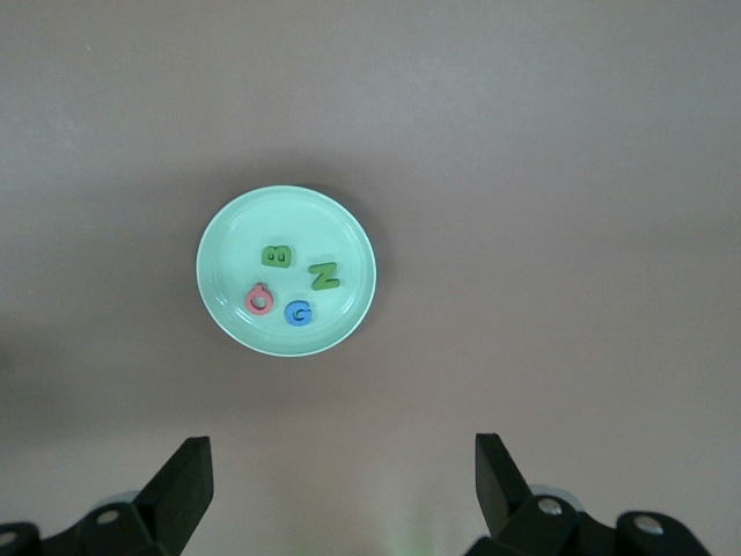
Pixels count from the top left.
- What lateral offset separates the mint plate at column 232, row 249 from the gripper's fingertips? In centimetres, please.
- left 14.6 centimetres
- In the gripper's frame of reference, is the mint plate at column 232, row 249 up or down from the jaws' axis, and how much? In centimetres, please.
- up 5.4 centimetres
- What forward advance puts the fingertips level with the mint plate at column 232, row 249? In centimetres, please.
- ~35.5 centimetres
